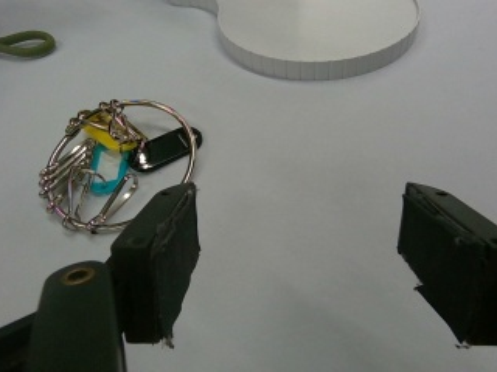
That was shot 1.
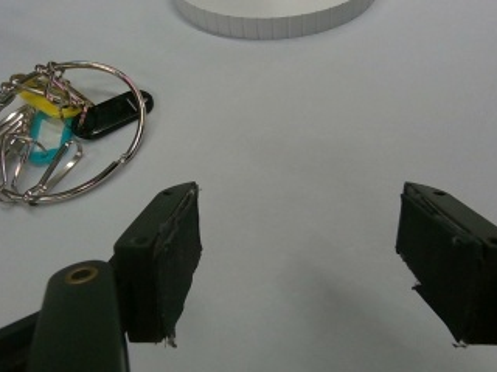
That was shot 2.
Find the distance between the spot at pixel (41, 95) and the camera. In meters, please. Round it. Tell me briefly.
Close to 0.20 m.
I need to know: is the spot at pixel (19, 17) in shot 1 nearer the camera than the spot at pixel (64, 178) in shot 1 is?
nope
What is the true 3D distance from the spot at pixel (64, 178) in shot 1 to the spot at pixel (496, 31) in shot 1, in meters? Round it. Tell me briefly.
Approximately 0.33 m.
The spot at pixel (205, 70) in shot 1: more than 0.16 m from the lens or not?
yep
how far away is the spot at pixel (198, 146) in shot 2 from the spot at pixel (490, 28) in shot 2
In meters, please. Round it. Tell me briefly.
Around 0.21 m.
